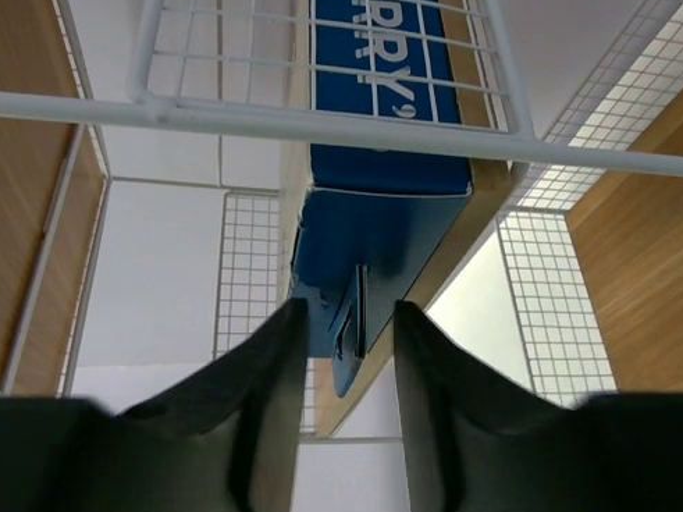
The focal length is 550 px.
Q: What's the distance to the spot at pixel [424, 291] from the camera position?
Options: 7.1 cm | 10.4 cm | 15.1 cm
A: 15.1 cm
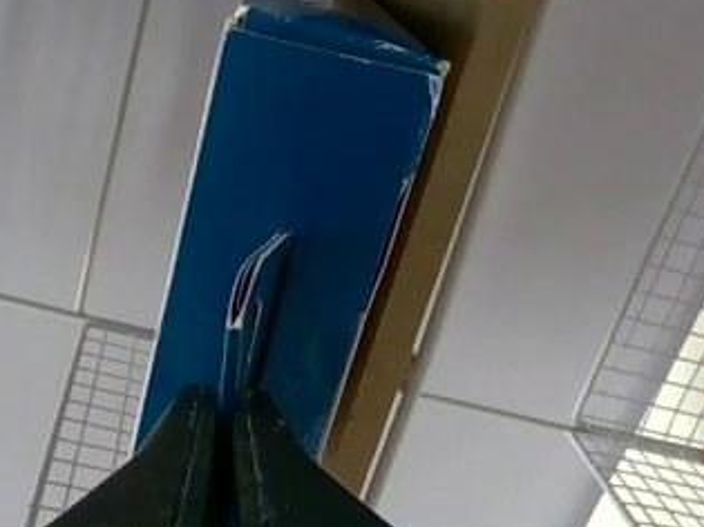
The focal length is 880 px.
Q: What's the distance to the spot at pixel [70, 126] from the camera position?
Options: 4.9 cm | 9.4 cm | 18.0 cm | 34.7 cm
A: 34.7 cm
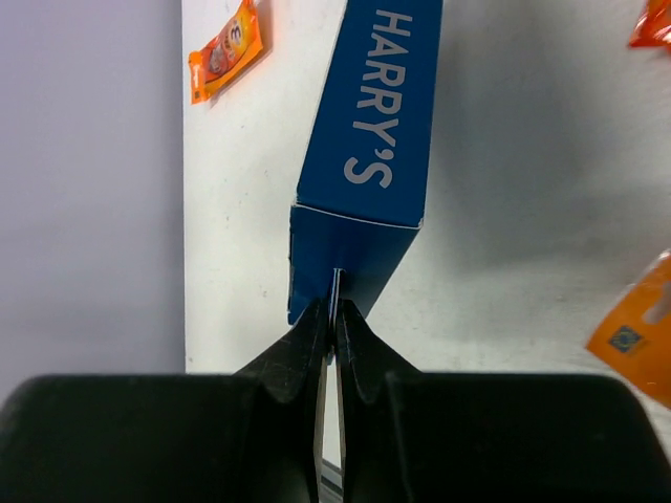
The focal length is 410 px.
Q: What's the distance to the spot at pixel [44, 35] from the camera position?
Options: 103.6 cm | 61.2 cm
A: 61.2 cm
